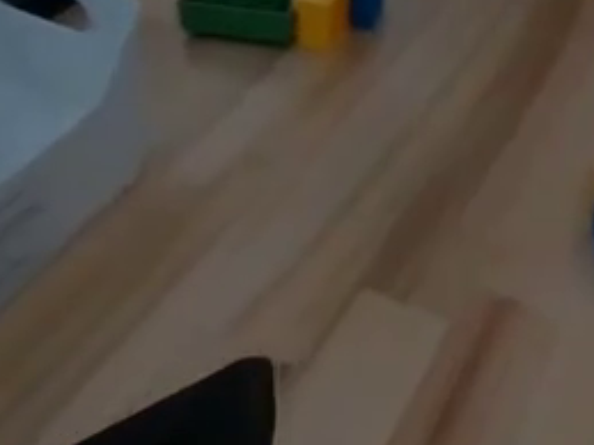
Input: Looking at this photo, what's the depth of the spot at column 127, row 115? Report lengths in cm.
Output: It's about 35.0 centimeters away.
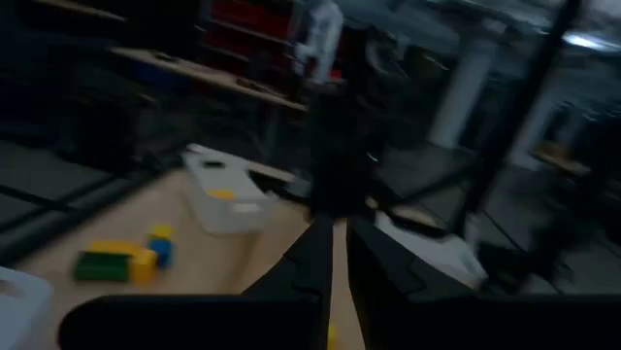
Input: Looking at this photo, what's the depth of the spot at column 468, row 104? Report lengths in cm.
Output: It's about 455.2 centimeters away.
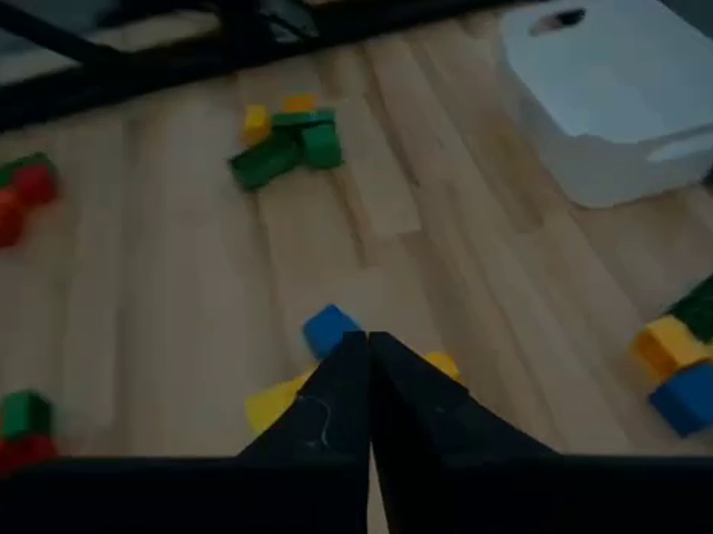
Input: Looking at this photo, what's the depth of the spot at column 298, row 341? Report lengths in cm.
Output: It's about 38.3 centimeters away.
